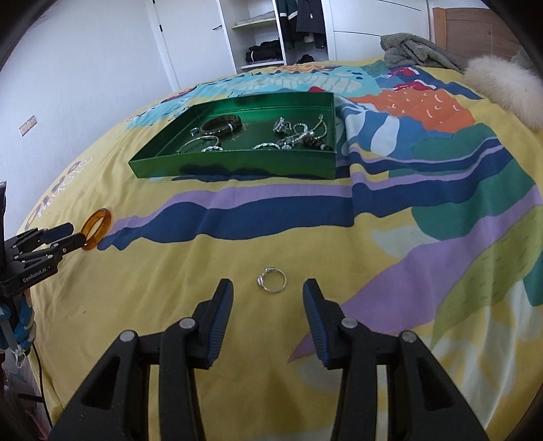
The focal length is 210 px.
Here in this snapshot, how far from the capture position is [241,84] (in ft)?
1.84

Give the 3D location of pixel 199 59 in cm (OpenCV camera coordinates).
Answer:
(-76.5, -185.3, 163.2)

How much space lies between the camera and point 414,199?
0.509 ft

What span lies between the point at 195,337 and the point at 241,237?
0.373ft

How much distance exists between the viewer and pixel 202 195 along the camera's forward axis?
22.0cm

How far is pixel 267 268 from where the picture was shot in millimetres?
157

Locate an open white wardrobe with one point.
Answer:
[271,30]

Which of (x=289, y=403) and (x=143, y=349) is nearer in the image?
(x=143, y=349)

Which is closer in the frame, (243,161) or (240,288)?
(240,288)

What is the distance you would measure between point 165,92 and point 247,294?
8.963ft

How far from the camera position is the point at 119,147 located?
1.396 ft

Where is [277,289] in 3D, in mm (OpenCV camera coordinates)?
(6, 43, 144)

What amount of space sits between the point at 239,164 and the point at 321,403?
0.751ft

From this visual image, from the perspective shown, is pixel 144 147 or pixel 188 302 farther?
pixel 144 147

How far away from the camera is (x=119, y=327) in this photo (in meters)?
0.14

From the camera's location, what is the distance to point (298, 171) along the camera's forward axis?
0.21 meters

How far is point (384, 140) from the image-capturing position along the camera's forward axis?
21.9 centimetres

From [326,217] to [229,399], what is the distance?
0.519ft
